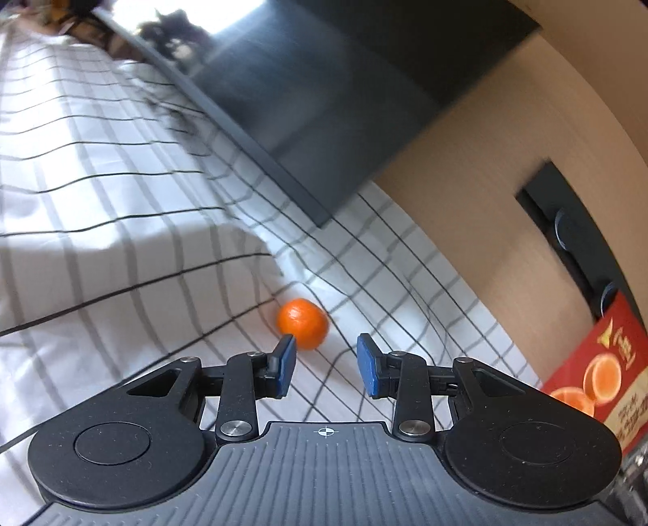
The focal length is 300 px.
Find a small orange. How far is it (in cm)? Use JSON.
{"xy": [300, 318], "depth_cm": 25.5}
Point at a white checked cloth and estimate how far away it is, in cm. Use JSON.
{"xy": [147, 245], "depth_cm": 16.3}
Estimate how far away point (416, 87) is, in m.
0.256
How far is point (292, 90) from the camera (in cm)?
27.8
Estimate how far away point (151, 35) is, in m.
0.307
